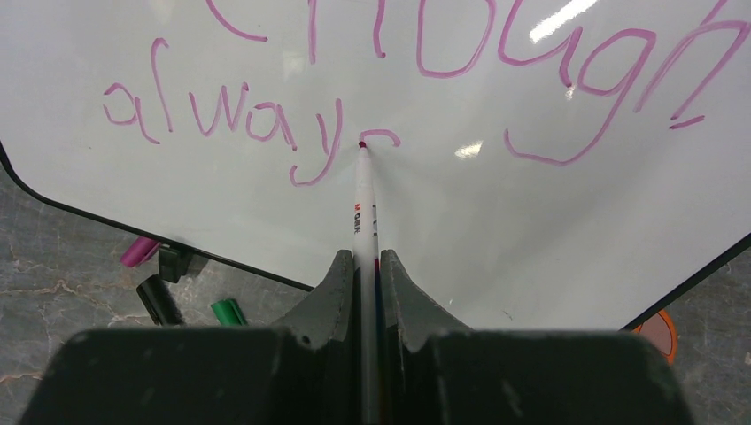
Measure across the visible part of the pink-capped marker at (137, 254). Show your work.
Actual size ≈ 2.6 cm
Edge pixels: (125, 266), (152, 240)
Apparent size = √((152 - 125)² + (266 - 240)²) = 37 px
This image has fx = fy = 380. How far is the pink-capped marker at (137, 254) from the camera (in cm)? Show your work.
Distance from the camera = focal length × actual size / apparent size = 380 × 2.6 / 37 = 26.7 cm
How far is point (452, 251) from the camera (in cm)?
22.1
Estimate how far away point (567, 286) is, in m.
0.217
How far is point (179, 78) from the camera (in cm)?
18.9
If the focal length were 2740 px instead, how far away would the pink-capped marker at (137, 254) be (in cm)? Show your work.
Distance from the camera = focal length × actual size / apparent size = 2740 × 2.6 / 37 = 192.5 cm
